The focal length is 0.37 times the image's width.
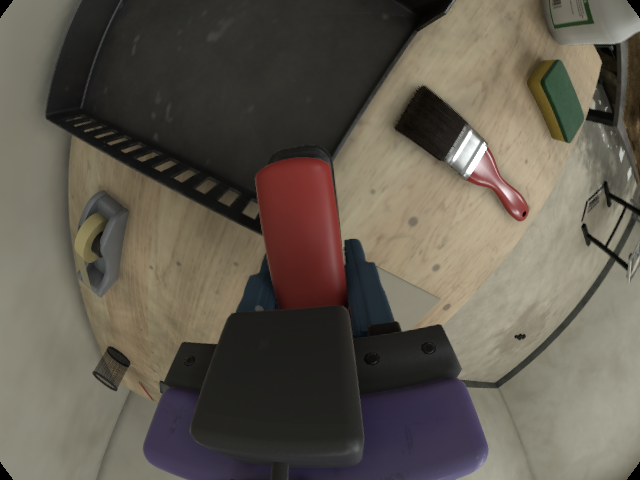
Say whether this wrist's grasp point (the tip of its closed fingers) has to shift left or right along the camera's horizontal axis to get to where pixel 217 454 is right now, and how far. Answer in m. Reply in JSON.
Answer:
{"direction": "left", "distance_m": 0.022}

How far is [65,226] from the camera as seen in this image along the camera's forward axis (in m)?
0.23

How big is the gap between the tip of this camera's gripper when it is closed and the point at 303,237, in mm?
62

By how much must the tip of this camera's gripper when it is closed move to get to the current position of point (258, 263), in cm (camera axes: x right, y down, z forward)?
(-6.9, 1.4, 11.2)

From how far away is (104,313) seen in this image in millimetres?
338

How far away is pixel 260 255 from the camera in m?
0.26

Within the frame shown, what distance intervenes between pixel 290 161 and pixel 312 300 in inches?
2.46

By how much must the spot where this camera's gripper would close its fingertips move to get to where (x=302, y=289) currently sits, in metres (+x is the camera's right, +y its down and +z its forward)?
(-0.005, 0.008, -0.053)

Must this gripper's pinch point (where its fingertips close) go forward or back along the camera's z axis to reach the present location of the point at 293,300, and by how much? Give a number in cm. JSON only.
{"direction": "back", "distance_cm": 5.0}

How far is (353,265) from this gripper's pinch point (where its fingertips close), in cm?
4.1

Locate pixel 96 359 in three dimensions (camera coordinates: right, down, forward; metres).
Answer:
(-0.684, 0.366, 0.415)

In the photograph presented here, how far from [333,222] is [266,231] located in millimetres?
29

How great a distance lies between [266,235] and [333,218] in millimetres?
30

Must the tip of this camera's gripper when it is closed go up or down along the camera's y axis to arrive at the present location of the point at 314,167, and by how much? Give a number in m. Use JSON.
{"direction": "up", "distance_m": 0.043}

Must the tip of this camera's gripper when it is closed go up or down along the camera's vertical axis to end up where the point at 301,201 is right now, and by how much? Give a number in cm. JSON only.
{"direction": "up", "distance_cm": 3.0}

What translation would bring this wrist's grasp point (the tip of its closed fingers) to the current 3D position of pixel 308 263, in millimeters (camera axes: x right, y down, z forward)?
(-2, -4, -57)

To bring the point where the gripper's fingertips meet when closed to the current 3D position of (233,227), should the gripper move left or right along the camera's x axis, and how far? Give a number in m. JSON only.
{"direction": "left", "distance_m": 0.092}

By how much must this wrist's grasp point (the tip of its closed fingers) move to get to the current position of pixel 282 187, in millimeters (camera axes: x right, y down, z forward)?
(-12, -36, -64)

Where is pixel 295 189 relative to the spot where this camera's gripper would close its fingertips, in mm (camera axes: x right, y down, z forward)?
(-7, -35, -64)

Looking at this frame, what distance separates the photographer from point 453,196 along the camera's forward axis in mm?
230
